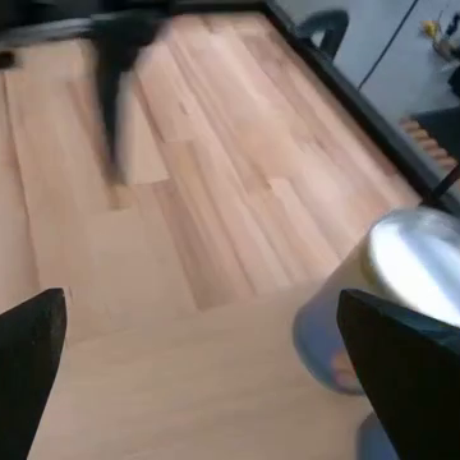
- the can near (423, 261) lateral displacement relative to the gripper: 0.110 m right
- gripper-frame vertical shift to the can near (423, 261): 0.026 m down
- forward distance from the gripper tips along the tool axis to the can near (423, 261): 0.083 m
